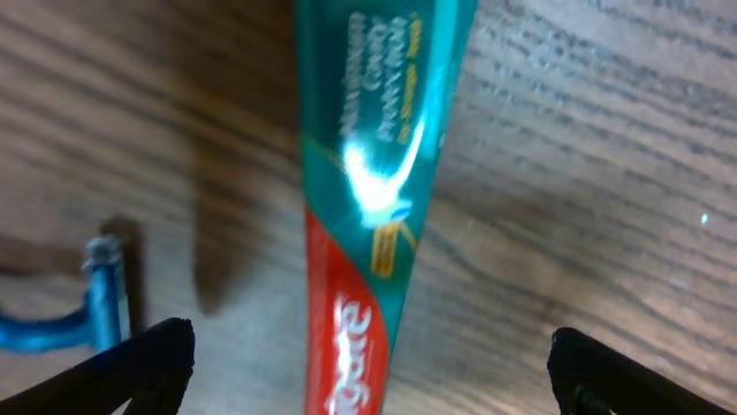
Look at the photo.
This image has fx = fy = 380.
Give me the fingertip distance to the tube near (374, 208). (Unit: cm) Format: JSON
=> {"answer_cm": 4.1}
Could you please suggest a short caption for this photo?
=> Colgate toothpaste tube on a wooden surface
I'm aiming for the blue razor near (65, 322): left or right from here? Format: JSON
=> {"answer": "left"}
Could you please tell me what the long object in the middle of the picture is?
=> It is a red and green tube of Colgate toothpaste.
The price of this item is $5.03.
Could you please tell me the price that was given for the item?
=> $5.03
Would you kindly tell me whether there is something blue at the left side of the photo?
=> Yes, there is.
